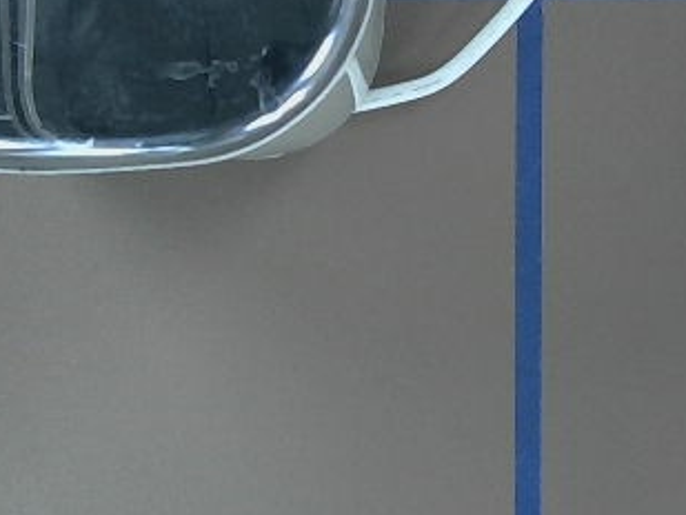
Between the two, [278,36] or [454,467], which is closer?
[278,36]

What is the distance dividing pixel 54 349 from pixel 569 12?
0.24m

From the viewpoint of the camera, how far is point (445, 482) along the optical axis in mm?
405

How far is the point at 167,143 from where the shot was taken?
0.22 m

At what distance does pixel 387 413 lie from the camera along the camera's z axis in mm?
403

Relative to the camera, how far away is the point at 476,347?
1.308 ft

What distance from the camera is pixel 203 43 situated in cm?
21.0

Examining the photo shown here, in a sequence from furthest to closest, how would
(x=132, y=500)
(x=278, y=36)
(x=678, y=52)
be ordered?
(x=132, y=500), (x=678, y=52), (x=278, y=36)

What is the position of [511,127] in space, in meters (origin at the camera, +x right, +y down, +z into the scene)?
(0.064, -0.049, 0.389)

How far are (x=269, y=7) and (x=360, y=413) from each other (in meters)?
0.23

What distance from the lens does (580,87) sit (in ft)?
1.26

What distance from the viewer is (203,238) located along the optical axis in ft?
1.31

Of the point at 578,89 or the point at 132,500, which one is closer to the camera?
the point at 578,89

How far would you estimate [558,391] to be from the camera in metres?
0.40

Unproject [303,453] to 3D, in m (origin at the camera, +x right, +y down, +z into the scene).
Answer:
(-0.015, 0.076, 0.407)

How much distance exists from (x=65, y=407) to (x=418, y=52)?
19.4 centimetres

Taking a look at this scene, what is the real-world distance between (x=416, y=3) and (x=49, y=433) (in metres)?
0.22

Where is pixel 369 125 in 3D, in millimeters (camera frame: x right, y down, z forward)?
(10, -51, 391)

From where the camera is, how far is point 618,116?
0.39 m

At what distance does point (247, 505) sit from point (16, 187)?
152mm

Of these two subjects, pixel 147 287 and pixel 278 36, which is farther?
pixel 147 287

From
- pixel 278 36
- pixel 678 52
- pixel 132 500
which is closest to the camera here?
pixel 278 36
